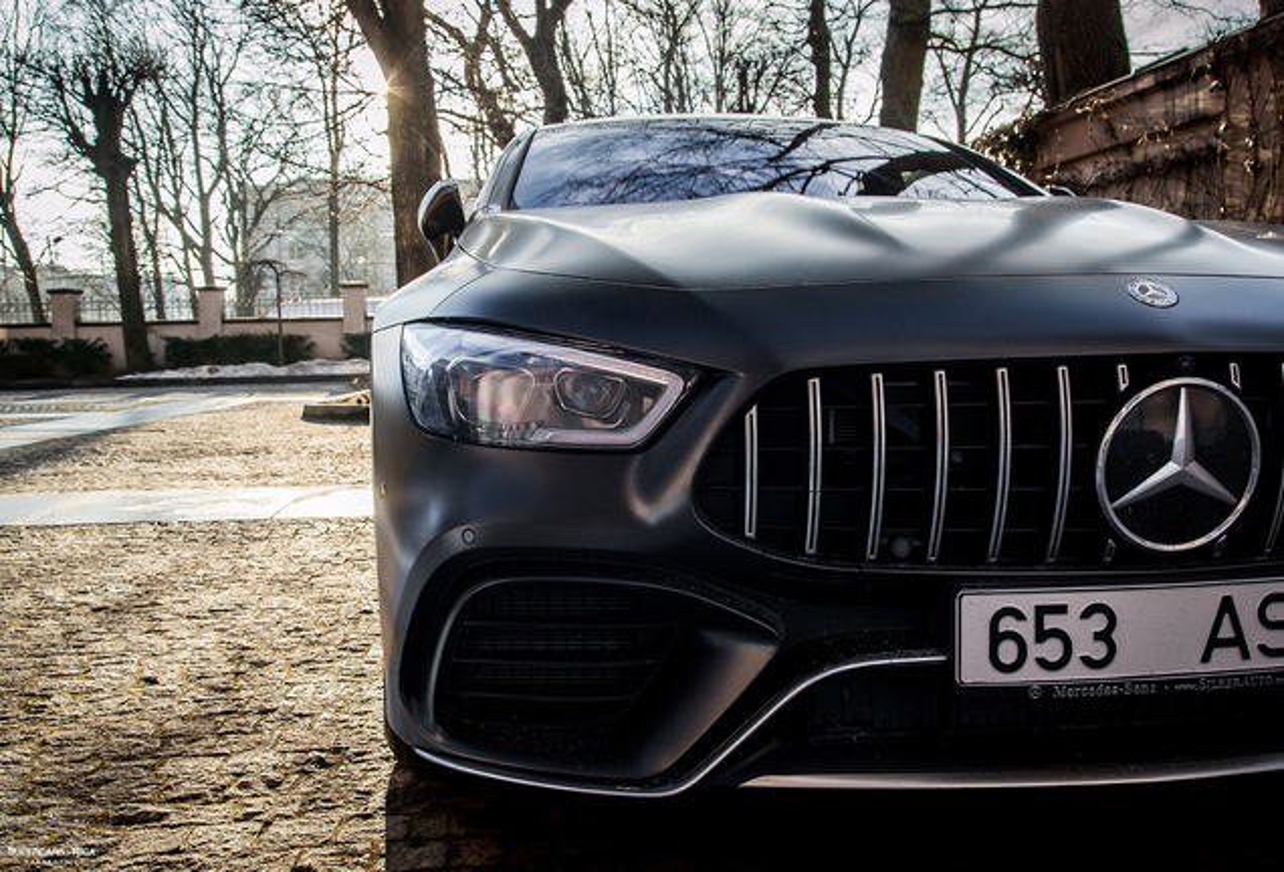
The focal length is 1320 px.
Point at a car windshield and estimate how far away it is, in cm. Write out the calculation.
Location: (743, 164)
Edges: (525, 160), (1030, 188)
Span in the image = √((1030 - 525)² + (188 - 160)²) = 506 px
True span ≈ 114.3 cm
Depth = focal length · true span / span in the image = 1320 · 114.3 / 506 = 298.2 cm
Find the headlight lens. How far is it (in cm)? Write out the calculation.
Location: (529, 390)
Edges: (402, 374), (671, 408)
Span in the image = √((671 - 402)² + (408 - 374)²) = 271 px
True span ≈ 37.1 cm
Depth = focal length · true span / span in the image = 1320 · 37.1 / 271 = 180.7 cm
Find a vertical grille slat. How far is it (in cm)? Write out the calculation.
Location: (1002, 467)
Edges: (994, 562), (1006, 370)
Span in the image = √((1006 - 994)² + (562 - 370)²) = 192 px
True span ≈ 25.8 cm
Depth = focal length · true span / span in the image = 1320 · 25.8 / 192 = 177.4 cm
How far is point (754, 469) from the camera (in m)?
1.767
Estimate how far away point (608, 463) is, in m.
1.755
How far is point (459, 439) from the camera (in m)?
1.810
